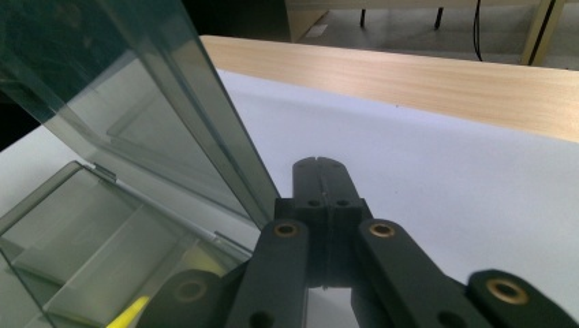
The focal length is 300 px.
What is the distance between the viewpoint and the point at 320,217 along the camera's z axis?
7.9cm

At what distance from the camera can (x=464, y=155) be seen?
0.597 ft

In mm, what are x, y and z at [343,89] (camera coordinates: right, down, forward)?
(54, -74, 297)

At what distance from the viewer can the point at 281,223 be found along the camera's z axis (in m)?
0.073

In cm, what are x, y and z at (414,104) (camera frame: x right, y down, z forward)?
(10.9, -5.1, 25.7)

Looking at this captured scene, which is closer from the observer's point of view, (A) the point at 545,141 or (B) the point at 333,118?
(A) the point at 545,141

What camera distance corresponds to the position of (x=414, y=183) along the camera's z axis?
0.584ft

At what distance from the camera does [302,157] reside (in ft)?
0.708

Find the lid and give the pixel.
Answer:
(137, 116)

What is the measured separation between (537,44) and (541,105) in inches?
46.64

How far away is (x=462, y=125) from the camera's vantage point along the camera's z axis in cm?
19.8

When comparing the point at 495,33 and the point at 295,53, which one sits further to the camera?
the point at 495,33

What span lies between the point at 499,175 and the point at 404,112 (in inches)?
3.01

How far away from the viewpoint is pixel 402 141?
0.202 m

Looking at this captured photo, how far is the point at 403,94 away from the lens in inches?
10.55

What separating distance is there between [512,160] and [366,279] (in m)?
0.154

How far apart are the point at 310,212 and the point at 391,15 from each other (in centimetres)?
191.9

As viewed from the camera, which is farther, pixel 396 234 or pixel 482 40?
pixel 482 40
